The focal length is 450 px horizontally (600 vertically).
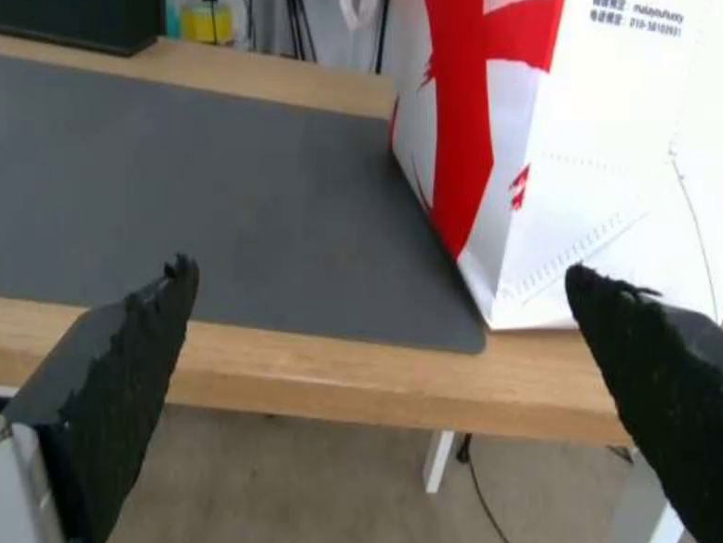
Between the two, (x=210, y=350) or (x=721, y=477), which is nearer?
(x=721, y=477)

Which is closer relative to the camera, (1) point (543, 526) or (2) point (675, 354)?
(2) point (675, 354)

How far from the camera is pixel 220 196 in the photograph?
0.392 m

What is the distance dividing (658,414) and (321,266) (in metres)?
0.265

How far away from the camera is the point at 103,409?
0.265 feet

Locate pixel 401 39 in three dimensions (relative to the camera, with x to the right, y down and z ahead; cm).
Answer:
(3.3, -14.4, 37.3)

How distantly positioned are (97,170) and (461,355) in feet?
1.081

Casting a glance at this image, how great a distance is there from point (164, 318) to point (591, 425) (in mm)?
274

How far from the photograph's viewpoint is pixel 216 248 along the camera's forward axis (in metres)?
0.335

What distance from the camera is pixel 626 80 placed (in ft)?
0.850

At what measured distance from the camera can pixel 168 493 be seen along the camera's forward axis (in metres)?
1.098

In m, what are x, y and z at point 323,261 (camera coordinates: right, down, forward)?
(-0.029, -0.006, 0.346)

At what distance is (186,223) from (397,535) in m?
0.976

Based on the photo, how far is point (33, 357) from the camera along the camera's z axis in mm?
237

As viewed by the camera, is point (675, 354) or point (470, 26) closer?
point (675, 354)

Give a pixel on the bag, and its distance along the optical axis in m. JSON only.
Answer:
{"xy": [609, 108], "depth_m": 0.263}

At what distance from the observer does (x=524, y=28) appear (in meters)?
0.256

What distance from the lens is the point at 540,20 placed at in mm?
250
